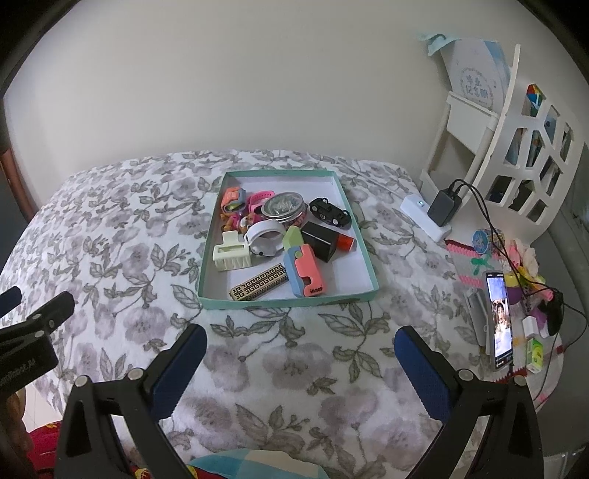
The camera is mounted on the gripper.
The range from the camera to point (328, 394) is 22.3 cm.
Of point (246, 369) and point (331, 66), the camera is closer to point (246, 369).
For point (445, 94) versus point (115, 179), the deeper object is point (115, 179).
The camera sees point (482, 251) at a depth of 38.1 cm.
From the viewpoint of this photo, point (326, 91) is 45.5 cm away.
